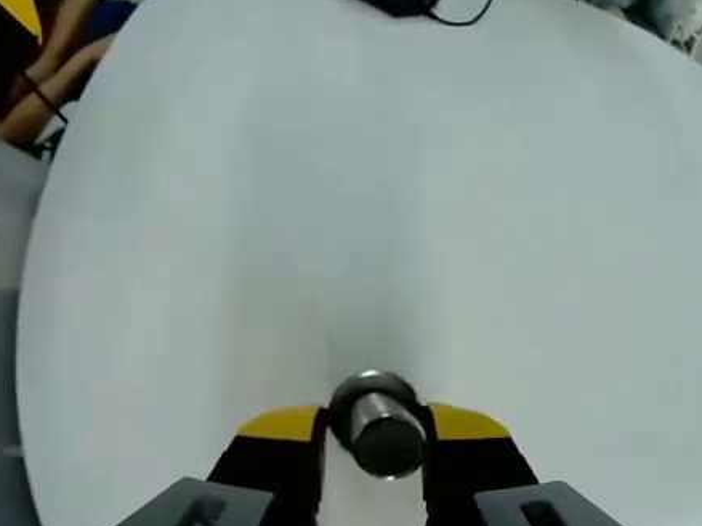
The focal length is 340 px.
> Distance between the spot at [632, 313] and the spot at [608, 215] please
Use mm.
62mm
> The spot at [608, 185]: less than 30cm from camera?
Yep
